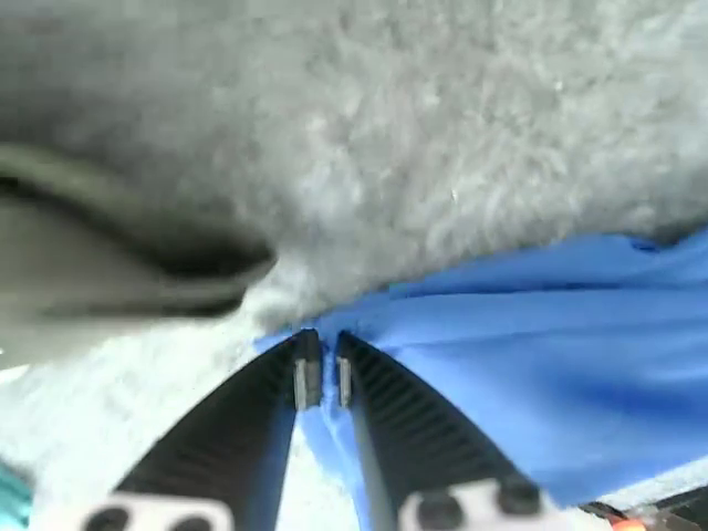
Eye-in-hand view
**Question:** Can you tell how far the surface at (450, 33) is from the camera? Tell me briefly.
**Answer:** The camera is separated from the surface at (450, 33) by 98 millimetres.

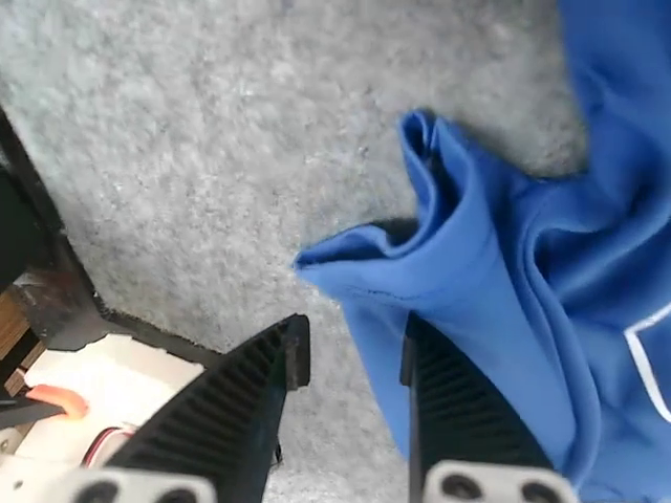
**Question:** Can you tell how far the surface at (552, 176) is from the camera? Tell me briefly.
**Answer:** The camera is separated from the surface at (552, 176) by 116 millimetres.

